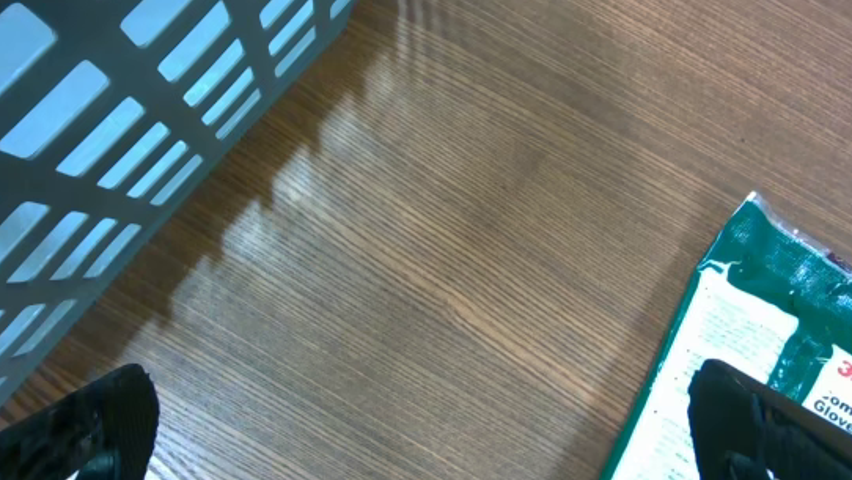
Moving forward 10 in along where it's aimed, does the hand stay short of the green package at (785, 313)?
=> No.
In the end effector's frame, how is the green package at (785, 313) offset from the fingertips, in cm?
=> Go 18.3 cm right, 8.7 cm down and 13.7 cm forward.
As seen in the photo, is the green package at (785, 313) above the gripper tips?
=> Yes.
